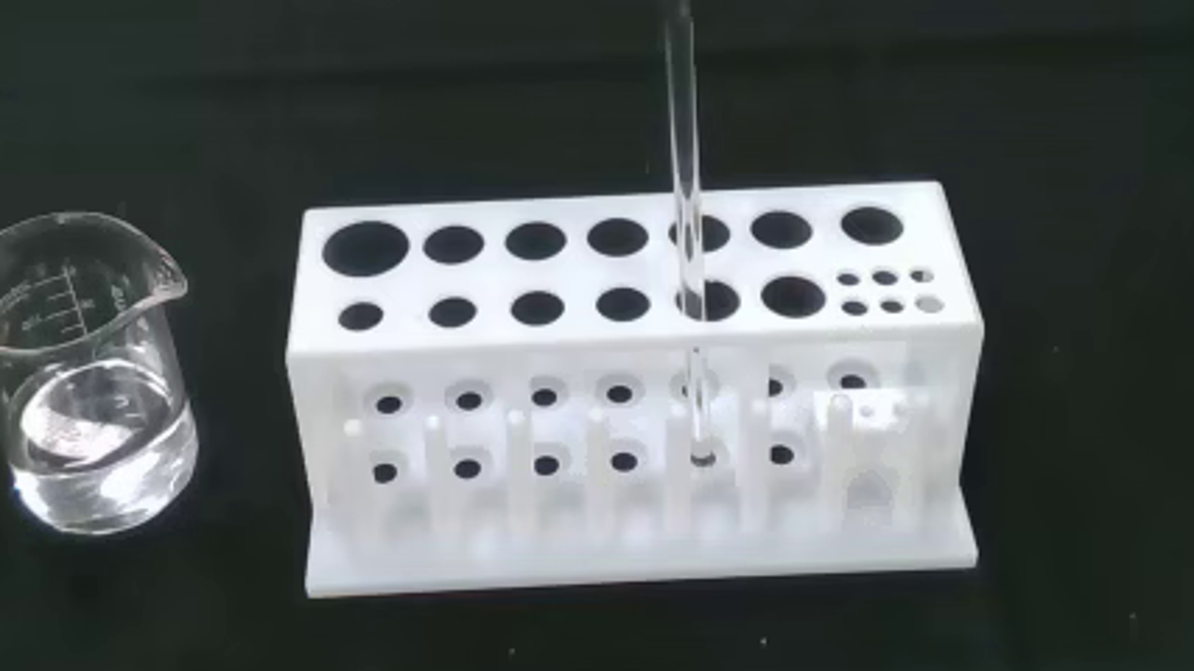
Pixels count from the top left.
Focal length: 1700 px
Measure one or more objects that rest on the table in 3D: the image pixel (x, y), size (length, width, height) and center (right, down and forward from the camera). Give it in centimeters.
1. white test tube rack: [490, 392]; [22.4, 9.6, 9.0]; [1.2, 1.9, 60.3] cm

